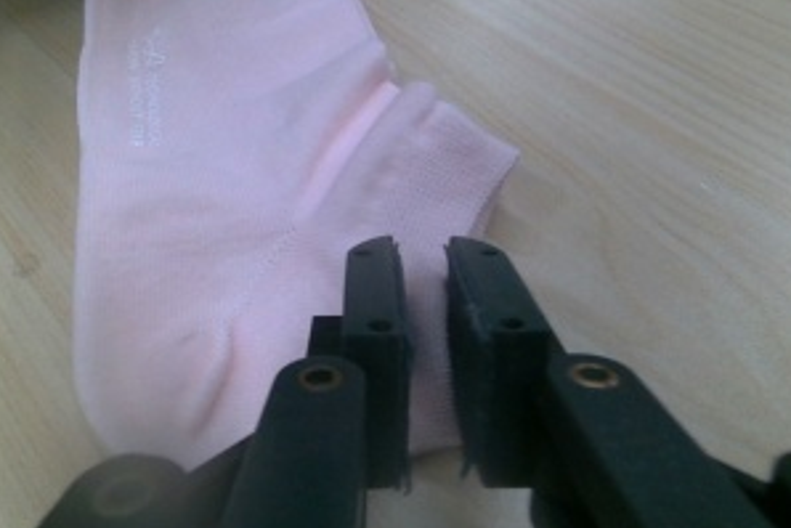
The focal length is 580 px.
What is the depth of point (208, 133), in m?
0.14
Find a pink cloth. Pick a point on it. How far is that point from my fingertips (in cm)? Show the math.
Where the fingertips would meet: at (415, 296), depth ≈ 11.2 cm
Pink cloth: at (266, 157), depth ≈ 13.1 cm
Forward = object depth - fingertip depth = 13.1 - 11.2 = 1.9 cm
Right of the fingertips ≈ -3.2 cm
Down from the fingertips ≈ -3.0 cm
Straight-line distance = √(forward² + right² + down²) = √(1.9² + (-3.2)² + (-3.0)²) = 4.8 cm
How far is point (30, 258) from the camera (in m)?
0.13
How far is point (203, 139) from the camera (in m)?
0.14
